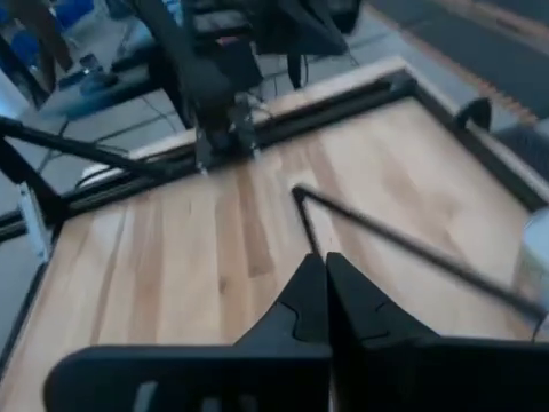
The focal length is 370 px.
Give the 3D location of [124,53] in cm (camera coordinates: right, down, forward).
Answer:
(-46.2, -47.0, 114.6)

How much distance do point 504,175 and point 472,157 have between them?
6.5 centimetres

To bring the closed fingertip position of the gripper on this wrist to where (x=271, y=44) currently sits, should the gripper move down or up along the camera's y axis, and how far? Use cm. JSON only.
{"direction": "up", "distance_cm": 16.2}

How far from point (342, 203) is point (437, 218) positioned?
13.6cm

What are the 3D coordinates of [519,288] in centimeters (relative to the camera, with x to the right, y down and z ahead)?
(23.9, 8.1, 35.5)

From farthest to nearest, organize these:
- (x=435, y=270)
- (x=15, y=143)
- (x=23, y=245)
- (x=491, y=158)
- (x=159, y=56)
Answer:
(x=23, y=245) > (x=159, y=56) > (x=15, y=143) > (x=491, y=158) > (x=435, y=270)

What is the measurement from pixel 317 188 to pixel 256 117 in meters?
0.293

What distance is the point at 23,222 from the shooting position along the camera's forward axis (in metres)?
0.780

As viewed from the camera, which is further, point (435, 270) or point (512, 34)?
point (512, 34)

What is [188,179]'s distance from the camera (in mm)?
738

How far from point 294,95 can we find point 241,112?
0.198 m

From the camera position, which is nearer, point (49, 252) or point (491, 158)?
point (491, 158)

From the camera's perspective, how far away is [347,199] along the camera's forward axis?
1.845 ft

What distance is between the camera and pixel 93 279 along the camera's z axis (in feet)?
1.982

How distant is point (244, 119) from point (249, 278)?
0.338 m

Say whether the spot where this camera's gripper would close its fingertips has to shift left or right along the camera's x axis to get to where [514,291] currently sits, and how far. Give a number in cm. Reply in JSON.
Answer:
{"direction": "right", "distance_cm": 23.4}

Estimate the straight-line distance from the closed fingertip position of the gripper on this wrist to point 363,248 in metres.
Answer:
0.395

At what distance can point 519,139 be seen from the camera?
3.092 feet

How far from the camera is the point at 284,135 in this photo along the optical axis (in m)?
0.732

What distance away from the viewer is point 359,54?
3231 millimetres

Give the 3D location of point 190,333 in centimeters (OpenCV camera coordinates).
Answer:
(-10.7, 16.2, 47.2)

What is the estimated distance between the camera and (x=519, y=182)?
475 millimetres

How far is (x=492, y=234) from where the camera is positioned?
445 millimetres

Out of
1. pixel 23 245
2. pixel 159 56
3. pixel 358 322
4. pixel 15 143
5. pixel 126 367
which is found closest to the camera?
pixel 126 367

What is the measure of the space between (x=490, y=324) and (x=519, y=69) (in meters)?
2.659

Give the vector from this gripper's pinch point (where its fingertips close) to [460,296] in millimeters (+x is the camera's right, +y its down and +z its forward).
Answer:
(192, 80, 293)

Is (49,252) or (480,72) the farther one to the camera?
(480,72)
